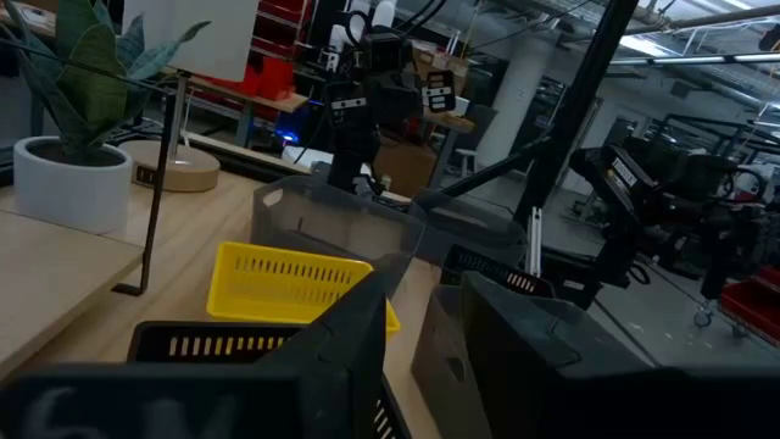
The range from the camera to the central yellow basket at x=287, y=283 is 40.1 centimetres.
Relative to the gripper, the central yellow basket at x=287, y=283 is on the left.
